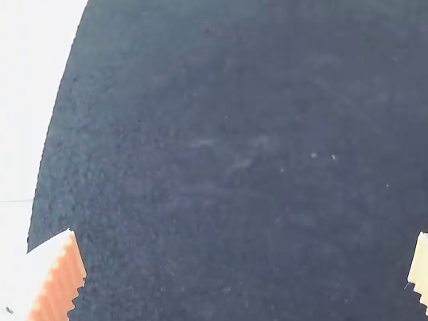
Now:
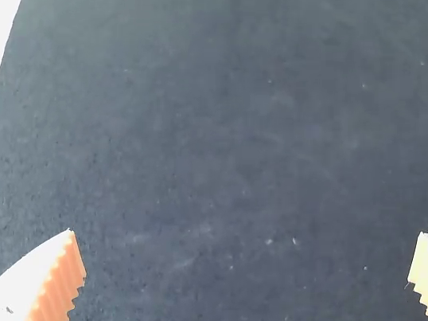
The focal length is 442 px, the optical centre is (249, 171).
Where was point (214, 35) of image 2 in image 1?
[279, 7]
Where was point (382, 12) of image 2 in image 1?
[414, 10]
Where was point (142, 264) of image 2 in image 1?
[208, 161]
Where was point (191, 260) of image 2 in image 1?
[250, 162]
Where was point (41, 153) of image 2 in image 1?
[125, 73]
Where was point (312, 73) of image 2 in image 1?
[355, 44]
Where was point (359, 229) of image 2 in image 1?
[384, 157]
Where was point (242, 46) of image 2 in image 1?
[301, 18]
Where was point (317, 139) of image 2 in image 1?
[356, 90]
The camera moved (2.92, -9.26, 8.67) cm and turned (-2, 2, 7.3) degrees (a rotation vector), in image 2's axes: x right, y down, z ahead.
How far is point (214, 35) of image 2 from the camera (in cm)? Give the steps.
Match in image 1: (279, 7)
Lens distortion: too large to triangulate
Depth ≈ 45.4 cm
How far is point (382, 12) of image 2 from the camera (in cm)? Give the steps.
Match in image 1: (414, 10)
Lens distortion: too large to triangulate
Depth ≈ 47.1 cm
